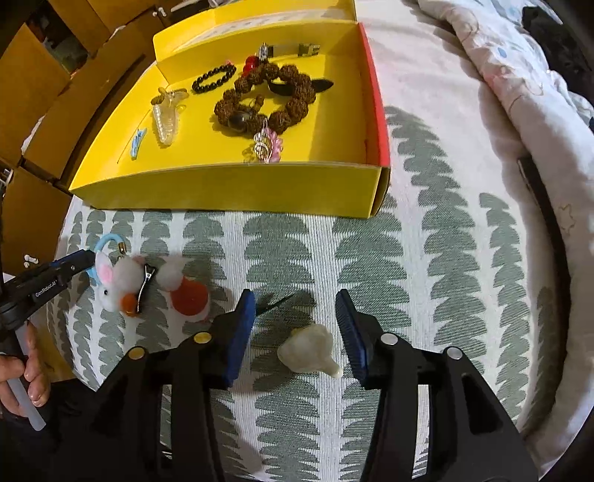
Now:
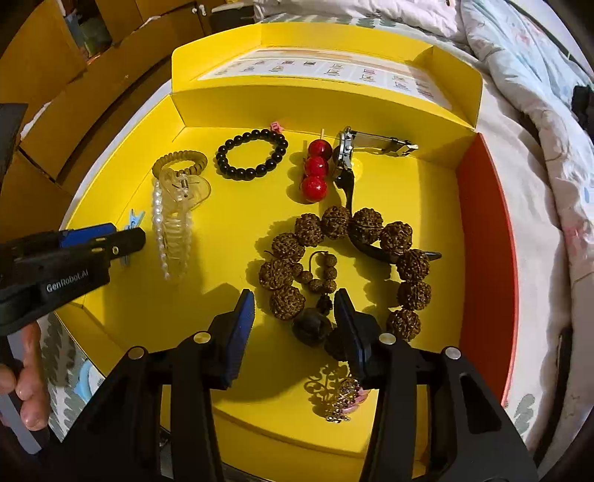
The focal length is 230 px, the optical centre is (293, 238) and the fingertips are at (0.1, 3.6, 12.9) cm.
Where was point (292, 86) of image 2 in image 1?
[235, 35]
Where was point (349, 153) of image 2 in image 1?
[265, 54]
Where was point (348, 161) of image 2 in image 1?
[264, 56]
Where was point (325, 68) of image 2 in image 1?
[257, 22]
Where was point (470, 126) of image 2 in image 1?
[352, 21]
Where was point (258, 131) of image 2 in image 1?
[218, 68]
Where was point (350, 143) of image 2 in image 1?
[265, 49]
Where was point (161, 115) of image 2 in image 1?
[150, 78]
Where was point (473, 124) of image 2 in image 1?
[355, 20]
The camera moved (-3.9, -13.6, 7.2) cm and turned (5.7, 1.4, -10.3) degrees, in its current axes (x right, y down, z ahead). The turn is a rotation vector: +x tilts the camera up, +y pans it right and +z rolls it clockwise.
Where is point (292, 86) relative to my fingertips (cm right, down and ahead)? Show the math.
Same point in image 1: (235, 35)
Lens distortion: too large to triangulate
Depth ≈ 17.2 cm
Right of the camera ≈ 0.0 cm
Down from the camera ≈ -13.4 cm
From the fingertips = (right, down, depth) − fingertips = (0.0, -13.4, 17.2) − (0.1, 3.6, 12.9) = (-0.1, -17.0, 4.3) cm
Between the fingers? no
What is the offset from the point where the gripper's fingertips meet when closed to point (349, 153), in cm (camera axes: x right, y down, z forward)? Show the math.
Same point in image 1: (265, 54)
Lens distortion: too large to triangulate
Depth ≈ 14.6 cm
Right of the camera ≈ 3.8 cm
Down from the camera ≈ -5.8 cm
From the fingertips = (right, down, depth) − fingertips = (3.8, -5.8, 14.6) − (0.1, 3.6, 12.9) = (3.7, -9.4, 1.7) cm
Between the fingers? no
